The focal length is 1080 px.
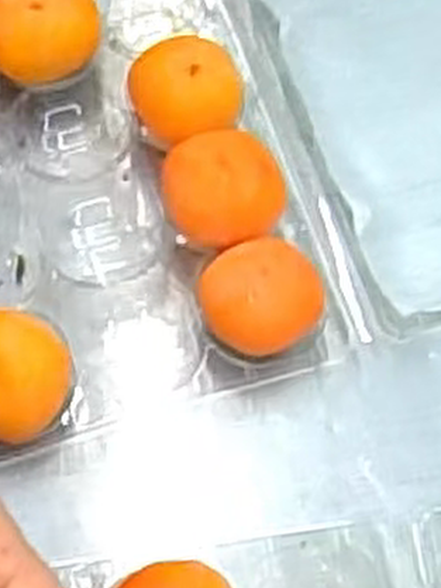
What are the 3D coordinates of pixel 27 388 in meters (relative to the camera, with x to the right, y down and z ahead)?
(-0.074, 0.036, 0.424)

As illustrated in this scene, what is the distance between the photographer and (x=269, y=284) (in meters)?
0.435

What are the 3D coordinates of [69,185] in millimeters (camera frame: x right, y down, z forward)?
(-67, -49, 481)

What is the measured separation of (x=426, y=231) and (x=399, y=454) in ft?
0.333

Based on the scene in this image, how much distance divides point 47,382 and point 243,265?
89 mm

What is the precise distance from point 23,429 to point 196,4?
9.26 inches

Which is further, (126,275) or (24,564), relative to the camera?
(126,275)

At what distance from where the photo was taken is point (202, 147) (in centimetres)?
45.9

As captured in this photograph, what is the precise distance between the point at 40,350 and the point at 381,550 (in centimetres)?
15.3

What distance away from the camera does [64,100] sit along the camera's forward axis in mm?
508

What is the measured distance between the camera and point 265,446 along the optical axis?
0.459m

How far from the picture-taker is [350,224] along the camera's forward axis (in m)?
0.474

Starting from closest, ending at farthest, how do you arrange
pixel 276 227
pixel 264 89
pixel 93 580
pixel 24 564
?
pixel 24 564 → pixel 93 580 → pixel 276 227 → pixel 264 89

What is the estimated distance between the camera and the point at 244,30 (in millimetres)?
542

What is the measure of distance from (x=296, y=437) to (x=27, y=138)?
0.186m

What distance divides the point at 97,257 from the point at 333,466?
0.454 feet

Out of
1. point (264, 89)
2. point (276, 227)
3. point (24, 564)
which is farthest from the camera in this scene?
point (264, 89)

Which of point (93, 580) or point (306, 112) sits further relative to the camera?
point (306, 112)

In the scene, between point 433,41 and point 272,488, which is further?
point 433,41

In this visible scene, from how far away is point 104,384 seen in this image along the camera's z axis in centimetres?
47.0

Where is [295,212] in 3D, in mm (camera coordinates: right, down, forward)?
(33, -36, 469)

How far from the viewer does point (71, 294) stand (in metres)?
0.466

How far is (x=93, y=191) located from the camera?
484mm
